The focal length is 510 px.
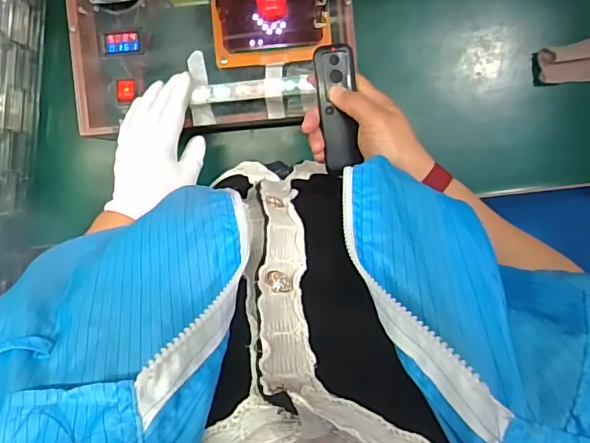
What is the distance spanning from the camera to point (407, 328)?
0.230m

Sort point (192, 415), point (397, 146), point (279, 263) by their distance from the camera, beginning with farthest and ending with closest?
point (397, 146) > point (279, 263) > point (192, 415)

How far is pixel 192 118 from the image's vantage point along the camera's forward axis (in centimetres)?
54.0

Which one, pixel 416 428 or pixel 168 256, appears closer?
pixel 416 428

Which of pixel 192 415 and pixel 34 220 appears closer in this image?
pixel 192 415

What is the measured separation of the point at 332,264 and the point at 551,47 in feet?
1.597

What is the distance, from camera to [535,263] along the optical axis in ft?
1.377

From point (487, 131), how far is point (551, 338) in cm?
47.3

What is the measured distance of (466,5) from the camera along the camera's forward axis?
0.620 metres

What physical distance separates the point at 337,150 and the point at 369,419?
0.283m

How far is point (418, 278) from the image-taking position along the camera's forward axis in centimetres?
26.2

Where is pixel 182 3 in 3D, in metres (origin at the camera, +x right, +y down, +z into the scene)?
(-0.131, -0.255, 0.569)

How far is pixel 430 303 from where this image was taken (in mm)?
252

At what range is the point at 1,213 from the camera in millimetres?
562

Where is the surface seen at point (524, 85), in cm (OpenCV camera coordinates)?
(28.1, -16.9, 63.1)

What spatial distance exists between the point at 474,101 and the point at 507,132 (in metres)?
0.062

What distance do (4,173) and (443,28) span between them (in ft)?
1.802

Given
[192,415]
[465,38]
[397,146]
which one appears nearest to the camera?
[192,415]

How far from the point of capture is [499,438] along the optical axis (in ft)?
0.641

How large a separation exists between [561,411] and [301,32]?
415 millimetres

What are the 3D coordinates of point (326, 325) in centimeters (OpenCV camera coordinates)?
(1.5, 5.0, 25.1)

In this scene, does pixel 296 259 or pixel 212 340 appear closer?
pixel 212 340

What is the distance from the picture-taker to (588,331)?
23.4 centimetres
